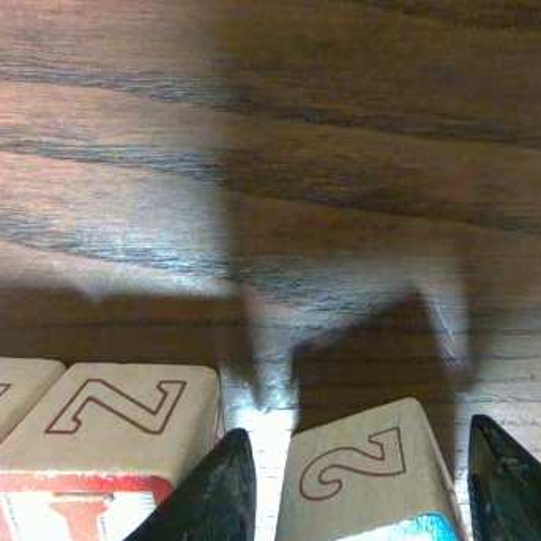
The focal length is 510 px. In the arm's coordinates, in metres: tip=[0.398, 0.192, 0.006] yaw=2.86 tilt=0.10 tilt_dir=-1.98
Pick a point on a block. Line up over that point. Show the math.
Block: at (120, 428)
Spot straight below the gripper: (347, 469)
Offset right in the picture ≈ -0.037 m
Offset up in the picture ≈ 0.014 m
Picture right, in the arm's axes = (cos(yaw), sin(yaw)) = (cos(2.86), sin(2.86)) = (-0.961, 0.278)
Picture up, in the arm's axes = (-sin(yaw), cos(yaw)) = (-0.278, -0.961)
Move = offset right × picture right + offset up × picture up = -0.037 × (-0.961, 0.278) + 0.014 × (-0.278, -0.961) = (0.032, -0.024) m
Goal = tip + move = (0.398, 0.192) + (0.032, -0.024) = (0.430, 0.168) m
Length of the move = √(0.032² + (-0.024)²) = 0.040 m
Lined up before the move (within 0.02 m)? 0.040 ≥ 0.02, so no
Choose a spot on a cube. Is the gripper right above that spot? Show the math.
Cube: at (369, 503)
Spot straight below the gripper: (347, 469)
Offset right in the picture ≈ 0.004 m
Offset up in the picture ≈ 0.005 m (measured parallel to the ground, though from here the point appears below the landing spot)
Picture right, in the arm's axes = (cos(yaw), sin(yaw)) = (cos(2.86), sin(2.86)) = (-0.961, 0.278)
Picture up, in the arm's axes = (-sin(yaw), cos(yaw)) = (-0.278, -0.961)
Move = offset right × picture right + offset up × picture up = 0.004 × (-0.961, 0.278) + 0.005 × (-0.278, -0.961) = (-0.005, -0.004) m
Goal = tip + move = (0.398, 0.192) + (-0.005, -0.004) = (0.393, 0.188) m
Length of the move = √((-0.005)² + (-0.004)²) = 0.006 m
Lined up (within 0.02 m)? 0.006 < 0.02, so yes
